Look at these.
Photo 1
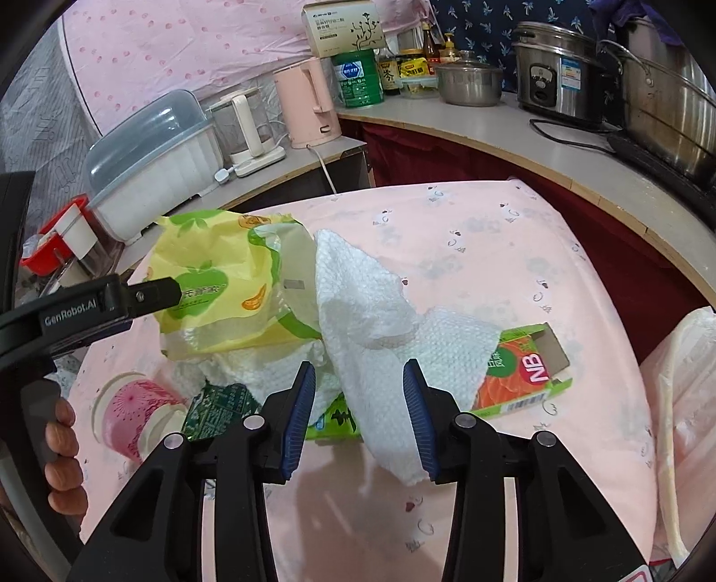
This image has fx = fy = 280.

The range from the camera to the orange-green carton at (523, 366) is 13.9 cm.
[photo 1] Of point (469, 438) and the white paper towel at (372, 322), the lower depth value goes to point (469, 438).
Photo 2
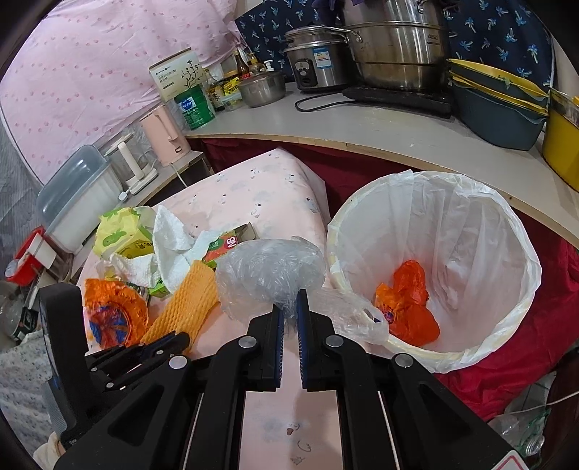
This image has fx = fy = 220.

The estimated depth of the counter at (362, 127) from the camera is 38.0 cm.
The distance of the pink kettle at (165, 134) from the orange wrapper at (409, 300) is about 93.5 cm.
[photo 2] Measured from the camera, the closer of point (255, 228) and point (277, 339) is point (277, 339).
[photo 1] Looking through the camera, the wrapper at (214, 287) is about 15.8 cm away.
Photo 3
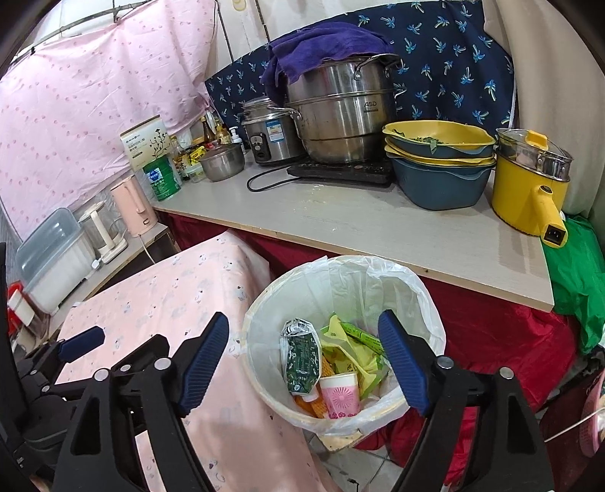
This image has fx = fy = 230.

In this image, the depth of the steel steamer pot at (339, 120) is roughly 47.4 cm.
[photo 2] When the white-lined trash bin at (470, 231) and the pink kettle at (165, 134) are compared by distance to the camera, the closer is the white-lined trash bin.
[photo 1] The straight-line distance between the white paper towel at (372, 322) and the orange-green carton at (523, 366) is 9.4 cm.
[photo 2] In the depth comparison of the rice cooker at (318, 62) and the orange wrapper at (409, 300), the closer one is the orange wrapper.
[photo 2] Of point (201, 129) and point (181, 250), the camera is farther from point (201, 129).
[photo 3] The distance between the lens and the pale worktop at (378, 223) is 40.3 cm.
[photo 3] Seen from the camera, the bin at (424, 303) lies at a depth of 25.2 cm.
